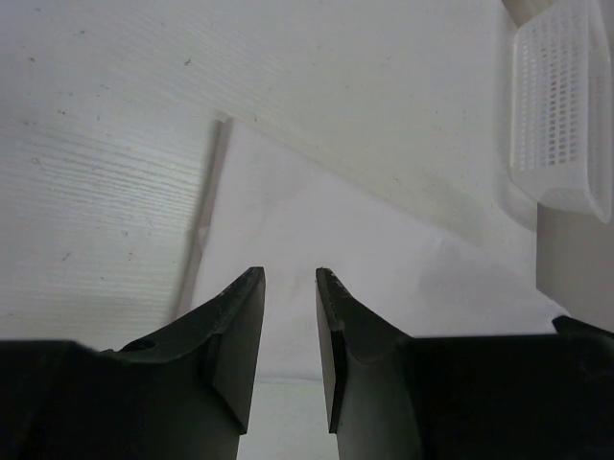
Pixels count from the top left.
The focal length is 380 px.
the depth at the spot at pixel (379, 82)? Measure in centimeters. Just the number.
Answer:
35.3
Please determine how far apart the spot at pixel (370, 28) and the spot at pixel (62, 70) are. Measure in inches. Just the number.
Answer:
10.7
